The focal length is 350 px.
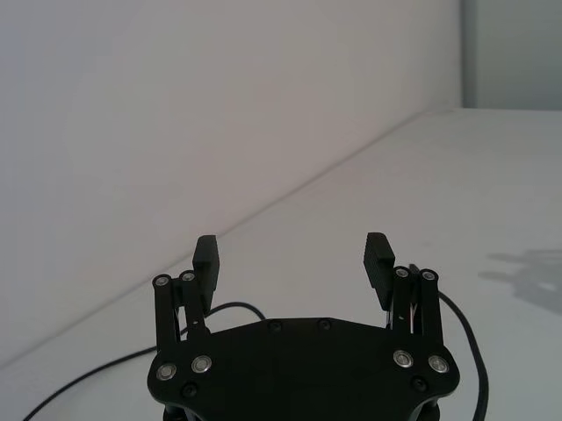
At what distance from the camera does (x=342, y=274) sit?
418mm

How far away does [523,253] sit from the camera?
1.138 feet

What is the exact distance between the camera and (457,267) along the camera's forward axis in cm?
36.4

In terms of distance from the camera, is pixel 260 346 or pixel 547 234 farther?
pixel 547 234

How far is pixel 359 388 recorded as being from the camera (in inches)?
3.76

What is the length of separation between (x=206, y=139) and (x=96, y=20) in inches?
7.77

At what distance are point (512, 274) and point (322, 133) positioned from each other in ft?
1.394

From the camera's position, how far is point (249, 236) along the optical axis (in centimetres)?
54.1

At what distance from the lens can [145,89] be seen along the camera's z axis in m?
0.437

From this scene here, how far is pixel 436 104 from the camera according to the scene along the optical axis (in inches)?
33.27

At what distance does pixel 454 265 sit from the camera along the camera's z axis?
14.46 inches

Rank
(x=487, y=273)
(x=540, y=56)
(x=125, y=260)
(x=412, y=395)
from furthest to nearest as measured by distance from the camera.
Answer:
(x=540, y=56) → (x=125, y=260) → (x=487, y=273) → (x=412, y=395)

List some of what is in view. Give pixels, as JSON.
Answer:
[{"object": "cord", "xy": [239, 304]}]

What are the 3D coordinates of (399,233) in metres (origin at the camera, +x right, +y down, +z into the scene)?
(0.154, 0.028, 0.446)

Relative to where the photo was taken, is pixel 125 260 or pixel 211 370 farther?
pixel 125 260

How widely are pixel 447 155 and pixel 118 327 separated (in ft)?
1.857

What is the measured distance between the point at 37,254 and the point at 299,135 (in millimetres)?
439

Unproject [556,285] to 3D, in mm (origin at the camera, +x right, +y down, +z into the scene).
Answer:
(247, 66, 305)
